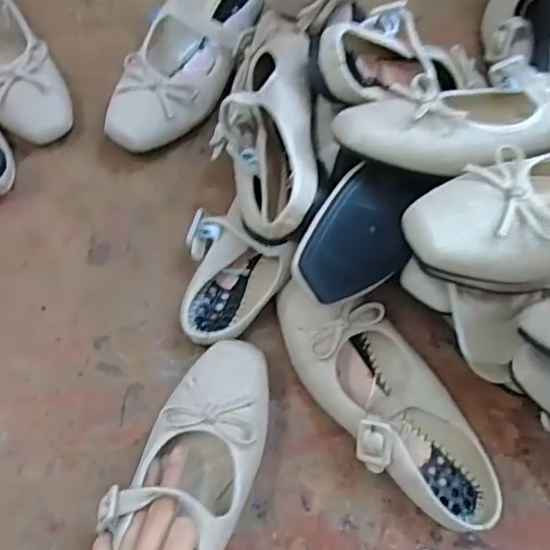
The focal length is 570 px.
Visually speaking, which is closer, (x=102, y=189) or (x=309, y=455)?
(x=309, y=455)

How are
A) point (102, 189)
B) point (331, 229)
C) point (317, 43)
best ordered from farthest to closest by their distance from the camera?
1. point (102, 189)
2. point (317, 43)
3. point (331, 229)

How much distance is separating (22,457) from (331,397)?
0.253 meters

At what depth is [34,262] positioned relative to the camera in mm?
489

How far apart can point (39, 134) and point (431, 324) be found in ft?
1.295

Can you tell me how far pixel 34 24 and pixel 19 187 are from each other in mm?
182

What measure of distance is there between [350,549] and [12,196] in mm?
424

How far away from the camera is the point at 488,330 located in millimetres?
439

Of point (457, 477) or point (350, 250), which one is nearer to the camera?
point (350, 250)

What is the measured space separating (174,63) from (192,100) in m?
0.070

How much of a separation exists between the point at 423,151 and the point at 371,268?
0.284ft

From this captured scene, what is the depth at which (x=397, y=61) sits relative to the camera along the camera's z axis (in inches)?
21.03

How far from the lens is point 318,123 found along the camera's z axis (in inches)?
19.09

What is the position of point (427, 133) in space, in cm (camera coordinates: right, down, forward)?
(10.2, -9.5, 40.0)

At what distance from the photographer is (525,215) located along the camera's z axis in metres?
0.350

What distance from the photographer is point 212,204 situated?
0.525 m

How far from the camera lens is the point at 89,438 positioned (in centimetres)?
44.5

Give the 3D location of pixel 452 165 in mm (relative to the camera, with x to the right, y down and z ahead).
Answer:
(118, -73, 395)

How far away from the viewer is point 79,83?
1.835 feet

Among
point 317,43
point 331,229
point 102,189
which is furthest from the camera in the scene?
point 102,189

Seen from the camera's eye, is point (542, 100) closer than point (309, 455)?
Yes

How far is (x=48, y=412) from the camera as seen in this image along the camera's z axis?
0.449 metres

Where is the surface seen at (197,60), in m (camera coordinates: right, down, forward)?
(-0.082, -0.222, 0.594)
